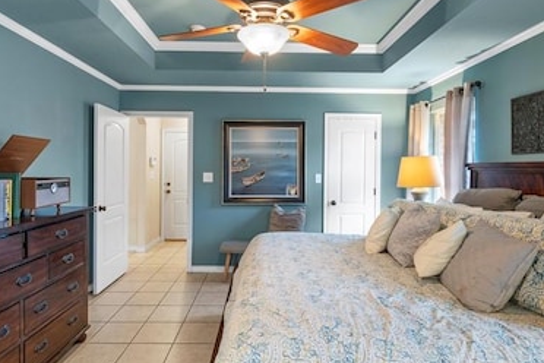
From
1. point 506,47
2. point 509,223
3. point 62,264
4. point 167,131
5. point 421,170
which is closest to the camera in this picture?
point 509,223

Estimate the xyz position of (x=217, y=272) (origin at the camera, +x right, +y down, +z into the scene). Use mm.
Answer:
(-721, 1169, 4647)

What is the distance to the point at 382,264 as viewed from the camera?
2272 mm

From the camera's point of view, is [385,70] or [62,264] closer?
[62,264]

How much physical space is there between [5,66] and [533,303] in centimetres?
341

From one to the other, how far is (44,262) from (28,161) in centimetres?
75

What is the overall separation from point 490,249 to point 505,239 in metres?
0.09

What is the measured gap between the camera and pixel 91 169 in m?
3.87

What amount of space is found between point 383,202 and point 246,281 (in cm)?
328

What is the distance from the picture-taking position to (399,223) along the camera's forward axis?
2.48 metres

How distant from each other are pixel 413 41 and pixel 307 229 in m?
2.59

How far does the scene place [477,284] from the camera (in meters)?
1.63

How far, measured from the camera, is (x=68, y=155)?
11.3 feet

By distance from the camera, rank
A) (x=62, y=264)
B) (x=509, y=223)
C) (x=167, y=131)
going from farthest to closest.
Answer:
(x=167, y=131), (x=62, y=264), (x=509, y=223)

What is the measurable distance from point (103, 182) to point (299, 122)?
7.99ft

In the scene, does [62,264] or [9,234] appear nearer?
[9,234]

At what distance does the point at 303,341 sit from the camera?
51.3 inches

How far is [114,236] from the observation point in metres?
4.20

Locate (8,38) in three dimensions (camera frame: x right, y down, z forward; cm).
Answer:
(-190, -103, 247)

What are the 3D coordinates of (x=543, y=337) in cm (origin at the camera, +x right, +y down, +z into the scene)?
(98, 56, 134)

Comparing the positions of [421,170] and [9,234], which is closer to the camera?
[9,234]

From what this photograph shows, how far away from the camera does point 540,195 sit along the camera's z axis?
98.9 inches

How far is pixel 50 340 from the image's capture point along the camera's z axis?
234 cm
